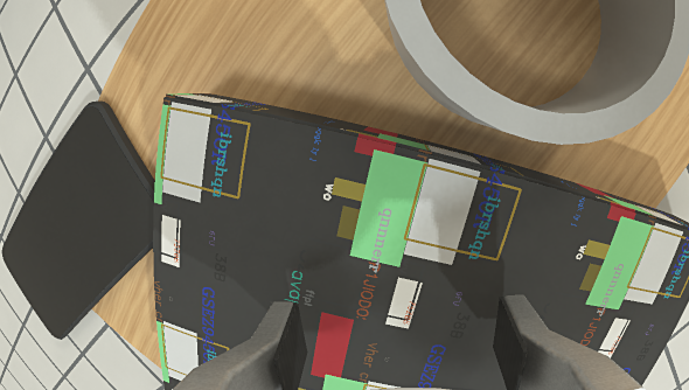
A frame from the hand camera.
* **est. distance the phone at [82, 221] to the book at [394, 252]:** 6 in
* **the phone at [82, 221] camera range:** 6 in
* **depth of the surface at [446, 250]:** 4 in
